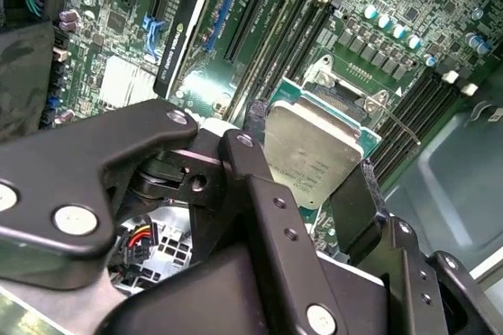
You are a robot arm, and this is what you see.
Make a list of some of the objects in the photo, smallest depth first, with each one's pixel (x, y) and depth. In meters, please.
- blue cable: [154, 26]; 0.257 m
- black RAM slot: [322, 20]; 0.261 m
- black RAM slot: [249, 17]; 0.263 m
- black RAM slot: [278, 73]; 0.286 m

